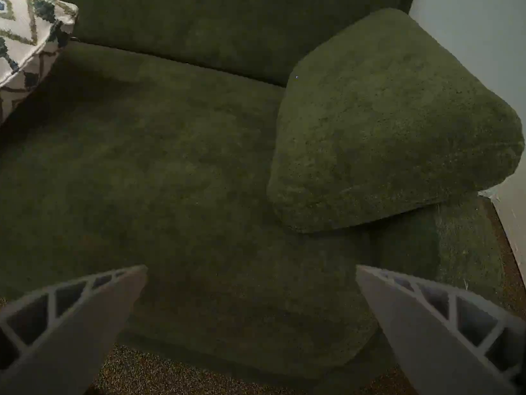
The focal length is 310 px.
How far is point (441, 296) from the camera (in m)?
0.078
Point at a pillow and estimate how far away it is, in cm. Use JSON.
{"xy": [389, 130], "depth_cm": 31.5}
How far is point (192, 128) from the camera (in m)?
0.557
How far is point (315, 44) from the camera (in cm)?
69.5
